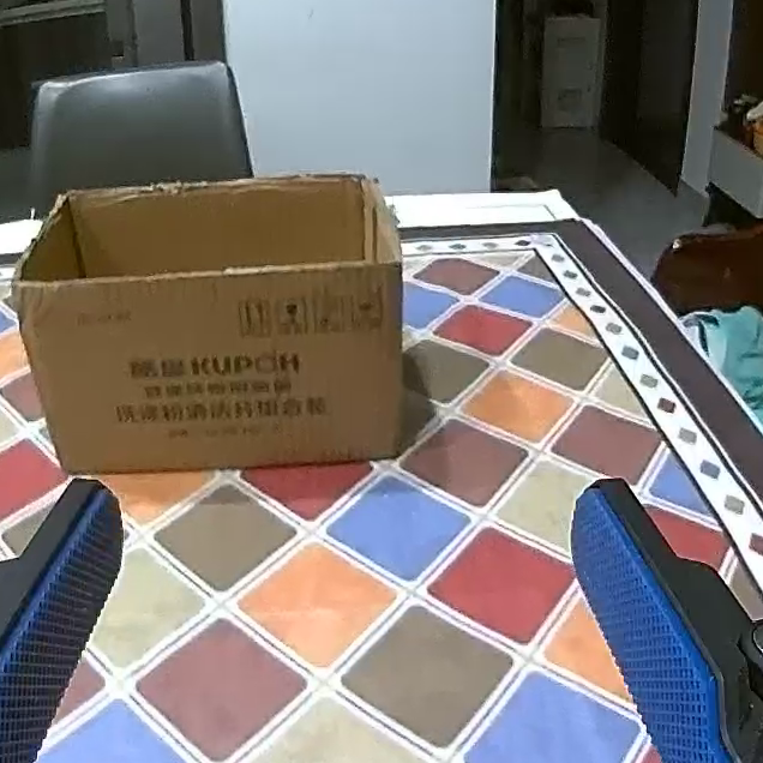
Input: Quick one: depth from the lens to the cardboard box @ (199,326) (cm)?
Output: About 42.0 cm
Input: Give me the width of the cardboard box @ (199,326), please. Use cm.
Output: About 22.7 cm
